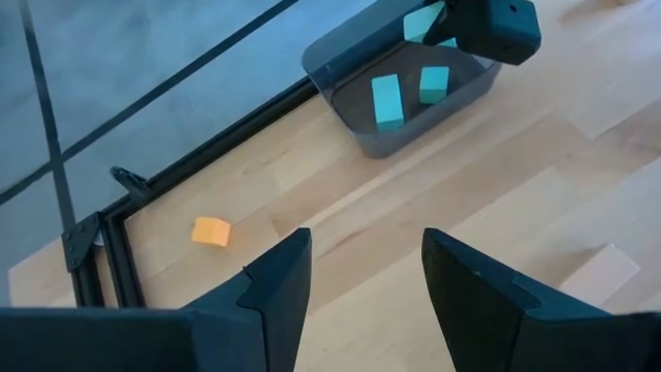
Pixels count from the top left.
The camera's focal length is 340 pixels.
the bin at pixel (341, 93) camera range ... 44 cm.
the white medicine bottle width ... Not found.
the orange block width, estimated ... 4 cm.
